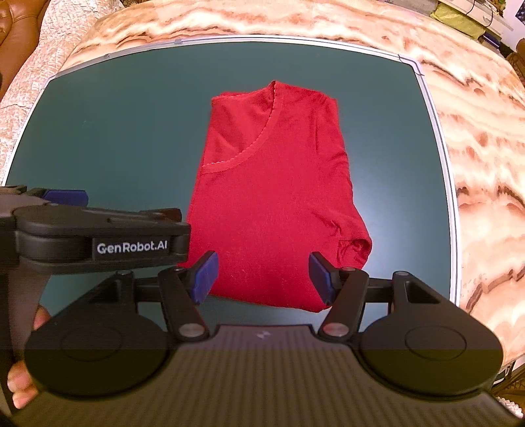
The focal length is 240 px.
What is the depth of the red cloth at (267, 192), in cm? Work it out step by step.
Actual span ≈ 18.2 cm
Edges: (197, 178), (357, 211)
Span in pixels = √((357 − 197)² + (211 − 178)²) = 163 px
Distance from the camera = focal length × actual span / span in pixels = 240 × 18.2 / 163 = 26.8 cm
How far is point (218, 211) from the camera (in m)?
0.253
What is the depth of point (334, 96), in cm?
31.6
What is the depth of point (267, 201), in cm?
25.2
